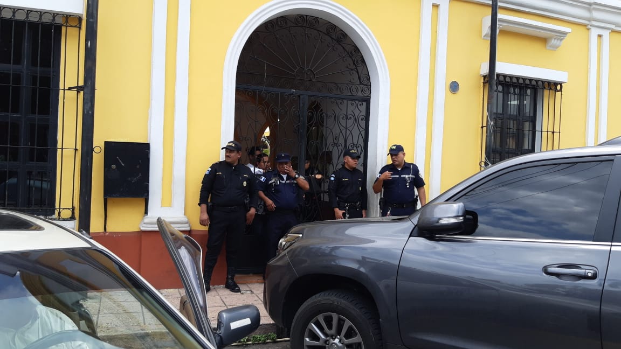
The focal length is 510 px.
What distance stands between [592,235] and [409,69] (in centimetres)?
504

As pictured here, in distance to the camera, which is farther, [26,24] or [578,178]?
[26,24]

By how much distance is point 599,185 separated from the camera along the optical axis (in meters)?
2.65

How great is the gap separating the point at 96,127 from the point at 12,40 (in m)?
1.26

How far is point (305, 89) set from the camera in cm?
711

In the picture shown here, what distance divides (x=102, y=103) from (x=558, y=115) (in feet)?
22.5

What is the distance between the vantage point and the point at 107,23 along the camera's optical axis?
18.9 feet

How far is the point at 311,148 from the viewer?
7227 mm

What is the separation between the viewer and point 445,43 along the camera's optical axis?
291 inches

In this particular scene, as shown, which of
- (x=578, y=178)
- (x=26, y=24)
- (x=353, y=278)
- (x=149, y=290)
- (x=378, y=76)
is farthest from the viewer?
(x=378, y=76)

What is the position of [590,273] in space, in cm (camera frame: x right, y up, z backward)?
(136, -48, -246)

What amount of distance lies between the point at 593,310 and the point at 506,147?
6.02 meters

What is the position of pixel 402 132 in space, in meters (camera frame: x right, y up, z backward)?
(1.31, 0.59, -7.24)

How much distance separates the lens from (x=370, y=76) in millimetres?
7316

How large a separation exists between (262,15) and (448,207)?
14.5 ft

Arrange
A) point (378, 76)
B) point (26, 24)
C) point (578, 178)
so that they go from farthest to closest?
point (378, 76)
point (26, 24)
point (578, 178)

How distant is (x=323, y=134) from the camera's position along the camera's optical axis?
726cm

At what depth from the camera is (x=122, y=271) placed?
2104 millimetres

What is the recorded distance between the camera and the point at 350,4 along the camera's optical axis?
22.8ft

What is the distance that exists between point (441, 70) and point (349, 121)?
1.52 m

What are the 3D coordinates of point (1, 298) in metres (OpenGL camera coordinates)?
(-1.06, -0.43, -1.74)

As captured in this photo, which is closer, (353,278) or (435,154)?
(353,278)

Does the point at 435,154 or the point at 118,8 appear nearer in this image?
the point at 118,8
